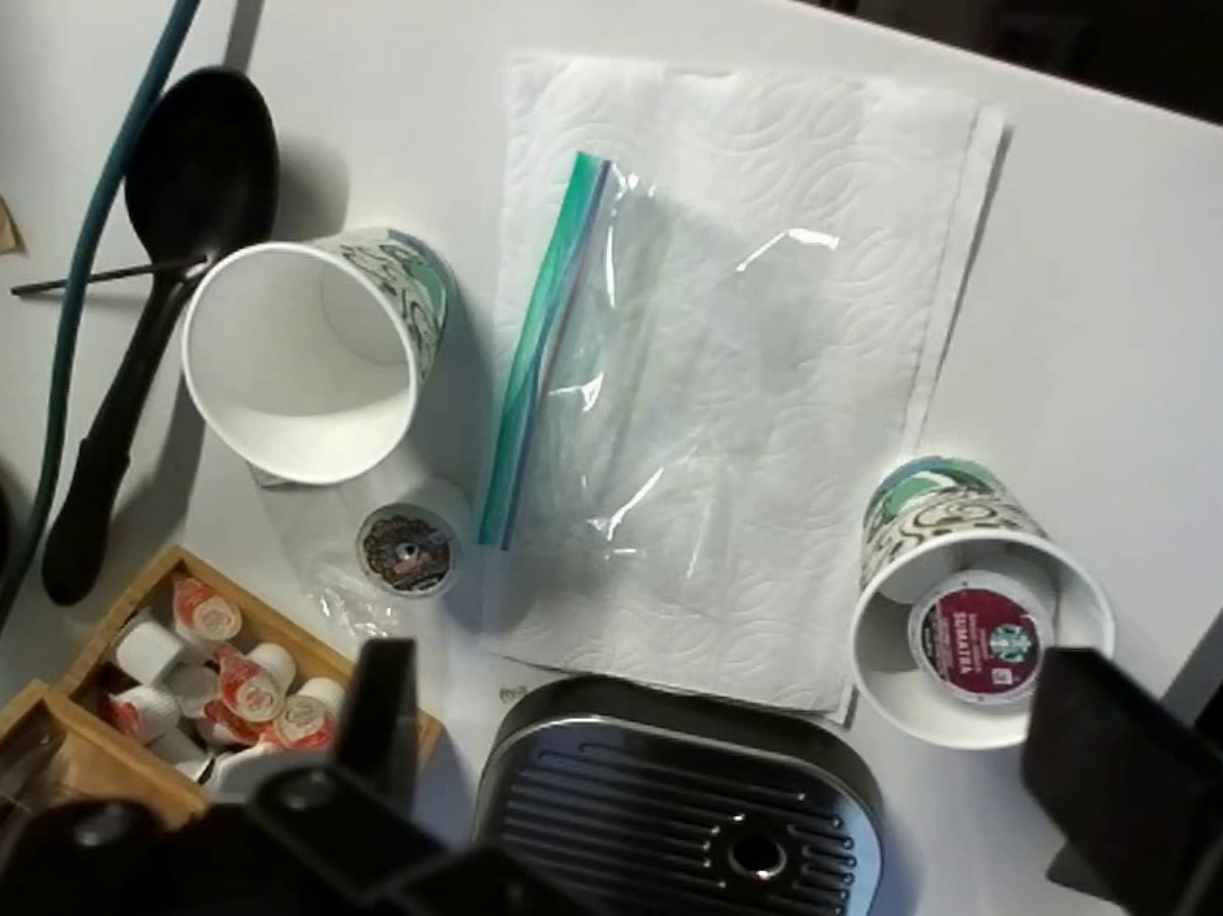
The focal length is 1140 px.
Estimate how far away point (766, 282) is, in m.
0.475
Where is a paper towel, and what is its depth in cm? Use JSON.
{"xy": [839, 280], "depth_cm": 46.9}
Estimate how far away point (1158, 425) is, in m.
0.471
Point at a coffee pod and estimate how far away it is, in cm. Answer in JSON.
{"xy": [977, 638], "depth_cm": 41.8}
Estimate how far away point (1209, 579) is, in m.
0.496
